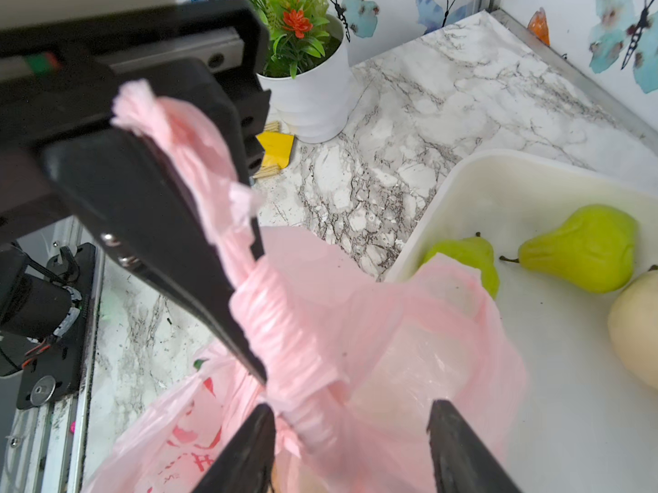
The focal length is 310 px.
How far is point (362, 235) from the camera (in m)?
0.376
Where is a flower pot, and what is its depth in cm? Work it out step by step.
Location: (313, 99)
Edge pixels: (281, 118), (347, 62)
Apparent span = √((347 - 281)² + (118 - 62)²) = 87 px
Real span ≈ 10.9 cm
Depth = focal length × real span / apparent span = 310 × 10.9 / 87 = 38.8 cm
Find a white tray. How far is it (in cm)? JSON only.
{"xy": [618, 451], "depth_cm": 24.0}
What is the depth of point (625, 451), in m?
0.239
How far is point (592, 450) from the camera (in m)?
0.243
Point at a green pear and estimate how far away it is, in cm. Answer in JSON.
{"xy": [584, 253], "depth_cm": 26.2}
